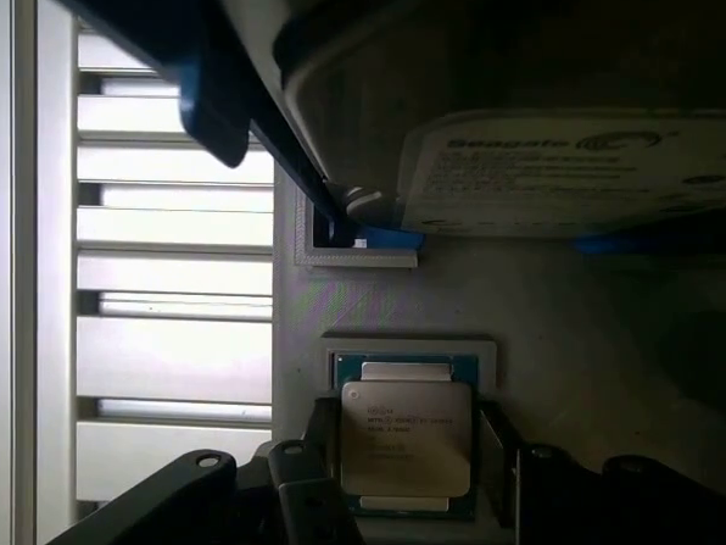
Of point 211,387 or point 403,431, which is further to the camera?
point 211,387

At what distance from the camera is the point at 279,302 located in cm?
16.7

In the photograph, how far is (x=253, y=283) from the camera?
6.84 inches

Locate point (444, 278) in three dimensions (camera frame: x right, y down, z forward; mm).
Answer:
(28, 2, 163)

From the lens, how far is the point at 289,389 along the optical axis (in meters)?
0.167

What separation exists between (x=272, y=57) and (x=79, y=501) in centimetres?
20.2

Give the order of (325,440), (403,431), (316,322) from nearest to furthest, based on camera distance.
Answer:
(325,440) → (403,431) → (316,322)

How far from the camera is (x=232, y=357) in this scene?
0.574 ft

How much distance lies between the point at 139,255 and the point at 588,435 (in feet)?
0.564

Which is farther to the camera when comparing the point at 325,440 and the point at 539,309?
the point at 539,309

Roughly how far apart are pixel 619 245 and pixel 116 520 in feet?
0.481

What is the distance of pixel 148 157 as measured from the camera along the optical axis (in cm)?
17.5

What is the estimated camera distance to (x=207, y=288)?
0.175m

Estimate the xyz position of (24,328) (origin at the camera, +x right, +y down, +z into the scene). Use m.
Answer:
(-0.128, 0.021, 0.180)

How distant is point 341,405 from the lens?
0.146 meters

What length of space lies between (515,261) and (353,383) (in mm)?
68

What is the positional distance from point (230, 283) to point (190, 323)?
21 mm

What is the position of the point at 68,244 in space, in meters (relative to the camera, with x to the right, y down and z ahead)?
(-0.109, -0.010, 0.177)

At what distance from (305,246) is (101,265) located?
96 mm

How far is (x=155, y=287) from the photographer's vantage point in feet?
0.578

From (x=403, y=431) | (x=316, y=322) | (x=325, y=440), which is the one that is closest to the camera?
(x=325, y=440)

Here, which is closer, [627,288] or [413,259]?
[413,259]

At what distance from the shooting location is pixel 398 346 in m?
0.155
